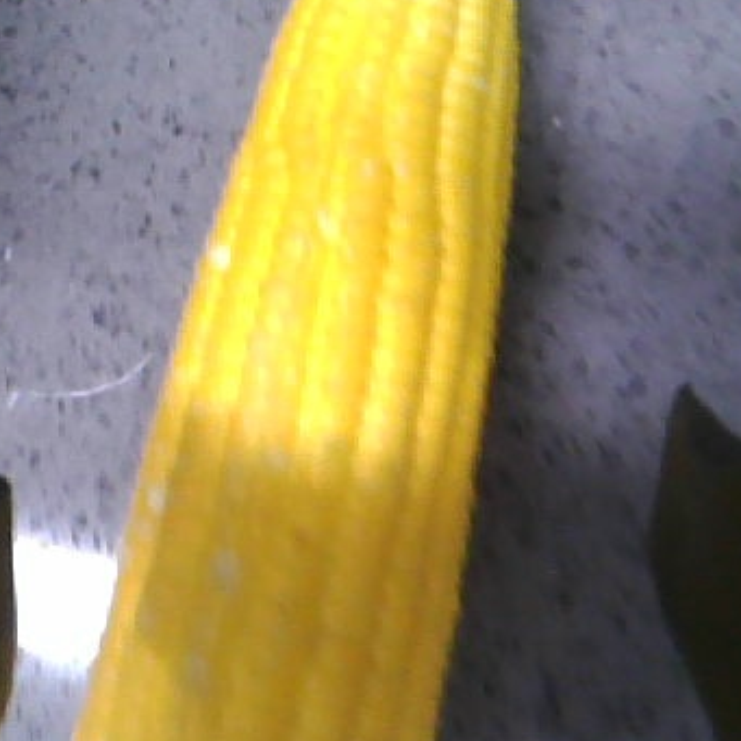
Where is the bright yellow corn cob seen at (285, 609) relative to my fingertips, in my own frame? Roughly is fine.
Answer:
1 cm to the left, 3 cm down, 2 cm forward
